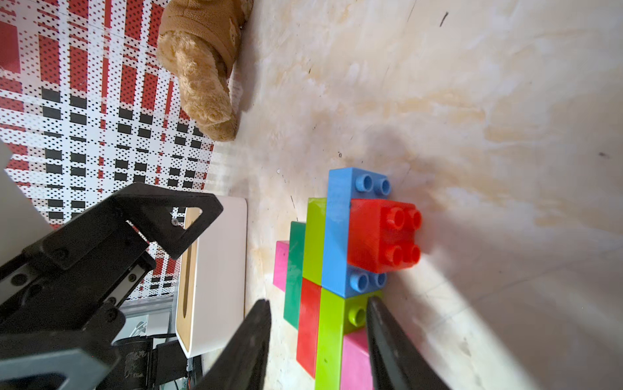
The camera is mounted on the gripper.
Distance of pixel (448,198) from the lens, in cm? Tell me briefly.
From the lens, pixel (448,198) is about 10.9 cm away.
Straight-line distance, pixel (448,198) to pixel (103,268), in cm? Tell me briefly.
The 3D distance between pixel (448,198) and pixel (103,268) comes to 22.6 cm.
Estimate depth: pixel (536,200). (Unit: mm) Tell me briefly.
The camera sees pixel (536,200) at a depth of 84 mm.
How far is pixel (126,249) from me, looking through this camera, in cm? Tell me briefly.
The depth of pixel (126,249) is 17.8 cm.
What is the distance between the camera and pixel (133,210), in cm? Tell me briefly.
From the viewpoint of this photo, pixel (133,210) is 17.8 cm away.
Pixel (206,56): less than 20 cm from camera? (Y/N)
N
